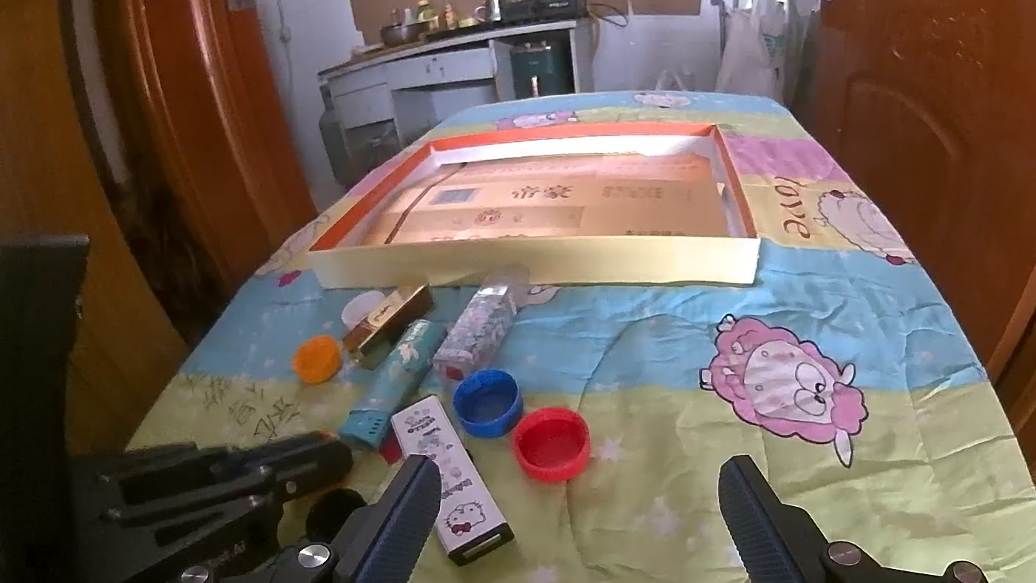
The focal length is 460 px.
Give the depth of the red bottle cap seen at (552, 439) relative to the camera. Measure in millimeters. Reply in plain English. The red bottle cap seen at (552, 439) appears at a camera distance of 185 mm.
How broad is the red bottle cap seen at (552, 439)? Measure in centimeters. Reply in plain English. The red bottle cap seen at (552, 439) measures 3.1 cm across.
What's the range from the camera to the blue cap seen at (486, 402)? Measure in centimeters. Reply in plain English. The distance between the lens and the blue cap seen at (486, 402) is 20.1 cm.
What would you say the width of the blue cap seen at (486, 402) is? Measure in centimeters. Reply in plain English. The span of the blue cap seen at (486, 402) from edge to edge is 3.0 cm.
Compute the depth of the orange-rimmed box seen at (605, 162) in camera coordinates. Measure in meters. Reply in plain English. The orange-rimmed box seen at (605, 162) has a depth from the camera of 0.394 m.
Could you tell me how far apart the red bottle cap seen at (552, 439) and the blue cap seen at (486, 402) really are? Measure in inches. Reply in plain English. The straight-line distance between the red bottle cap seen at (552, 439) and the blue cap seen at (486, 402) is 1.5 in.
